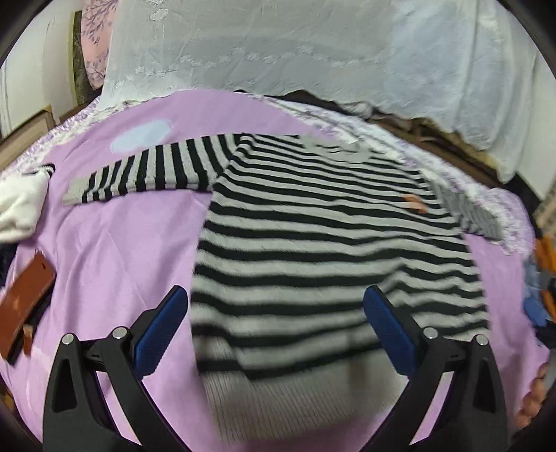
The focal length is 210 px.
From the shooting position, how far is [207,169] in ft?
0.918

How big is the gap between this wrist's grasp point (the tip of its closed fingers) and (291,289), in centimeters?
6.3

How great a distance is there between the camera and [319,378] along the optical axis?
0.430 feet

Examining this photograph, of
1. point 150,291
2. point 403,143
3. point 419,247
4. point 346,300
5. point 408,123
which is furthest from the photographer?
point 408,123

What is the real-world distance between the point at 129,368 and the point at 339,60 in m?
0.804

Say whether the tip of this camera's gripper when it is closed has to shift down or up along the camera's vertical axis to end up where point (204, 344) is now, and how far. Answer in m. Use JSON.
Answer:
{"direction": "down", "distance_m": 0.048}

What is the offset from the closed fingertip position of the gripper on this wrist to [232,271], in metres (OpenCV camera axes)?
(-0.039, 0.005, 0.061)

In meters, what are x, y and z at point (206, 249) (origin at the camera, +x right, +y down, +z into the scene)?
(-0.066, 0.021, 0.199)

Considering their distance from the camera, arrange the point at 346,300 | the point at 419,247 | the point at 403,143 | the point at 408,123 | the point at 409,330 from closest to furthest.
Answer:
the point at 409,330 → the point at 346,300 → the point at 419,247 → the point at 403,143 → the point at 408,123

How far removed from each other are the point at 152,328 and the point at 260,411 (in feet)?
0.326

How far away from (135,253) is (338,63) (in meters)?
0.752

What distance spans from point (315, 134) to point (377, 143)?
0.544 feet

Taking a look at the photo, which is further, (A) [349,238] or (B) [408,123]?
(B) [408,123]

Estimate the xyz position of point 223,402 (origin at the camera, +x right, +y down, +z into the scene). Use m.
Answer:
(-0.035, 0.116, 0.104)

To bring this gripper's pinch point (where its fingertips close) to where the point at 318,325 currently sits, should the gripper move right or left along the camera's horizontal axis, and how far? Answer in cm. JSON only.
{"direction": "right", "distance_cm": 3.7}

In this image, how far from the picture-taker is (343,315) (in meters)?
0.171

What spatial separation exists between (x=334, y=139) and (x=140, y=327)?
511mm

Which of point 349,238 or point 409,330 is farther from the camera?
point 349,238

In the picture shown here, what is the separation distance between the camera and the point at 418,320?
15.2cm

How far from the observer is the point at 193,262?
0.189 m

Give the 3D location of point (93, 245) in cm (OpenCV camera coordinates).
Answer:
(-19.5, 1.8, 16.9)

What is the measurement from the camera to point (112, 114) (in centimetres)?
51.2

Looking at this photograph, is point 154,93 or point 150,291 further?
point 154,93

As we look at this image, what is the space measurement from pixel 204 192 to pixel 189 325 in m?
0.169

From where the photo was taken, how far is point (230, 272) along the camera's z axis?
0.190m

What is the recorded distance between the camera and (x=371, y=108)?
0.596m

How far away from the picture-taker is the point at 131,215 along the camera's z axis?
20.8cm
